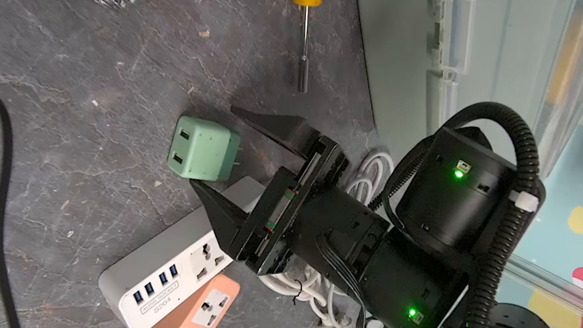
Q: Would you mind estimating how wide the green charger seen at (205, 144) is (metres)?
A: around 0.051 metres
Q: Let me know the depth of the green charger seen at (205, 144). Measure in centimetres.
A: around 29.0 centimetres
